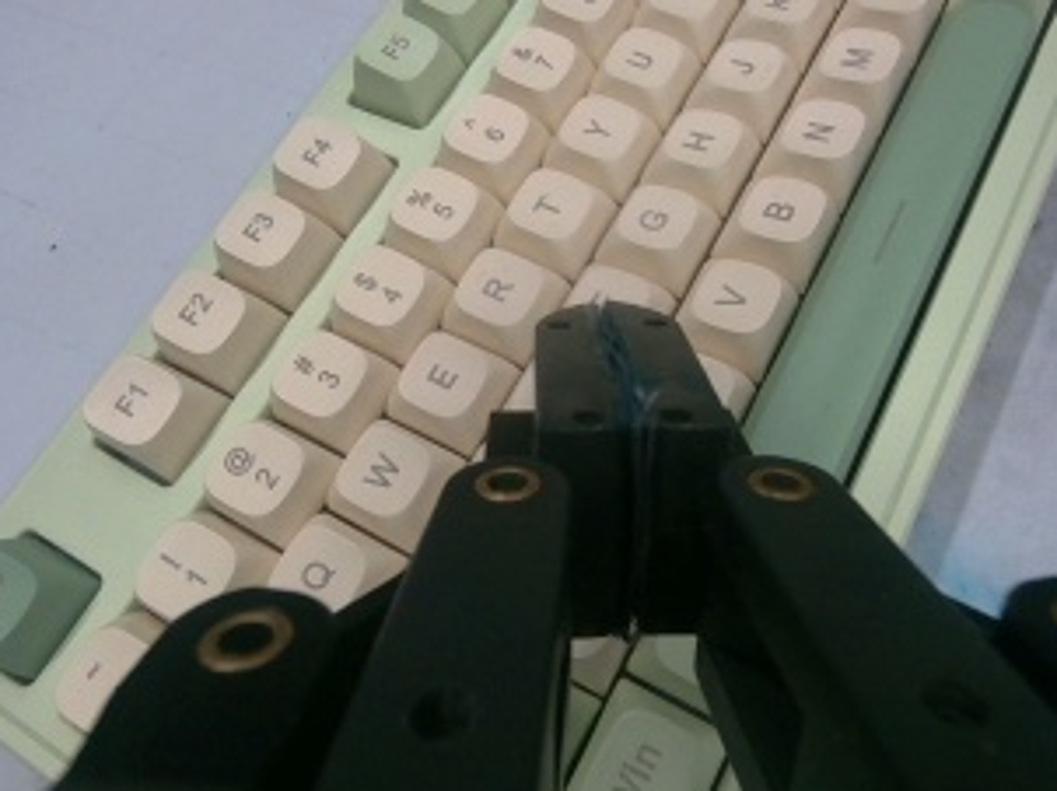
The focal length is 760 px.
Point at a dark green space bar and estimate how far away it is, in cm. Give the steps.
Location: (831, 376)
Opposite edges: (852, 205), (945, 247)
Apparent size = √((945 - 852)² + (247 - 205)²) = 102 px
Real size ≈ 1.7 cm
Depth = focal length × real size / apparent size = 760 × 1.7 / 102 = 12.7 cm
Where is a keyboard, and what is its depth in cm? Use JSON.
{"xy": [757, 166], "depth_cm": 13.9}
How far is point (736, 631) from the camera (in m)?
0.08
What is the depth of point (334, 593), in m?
0.12
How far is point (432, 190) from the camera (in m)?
0.14
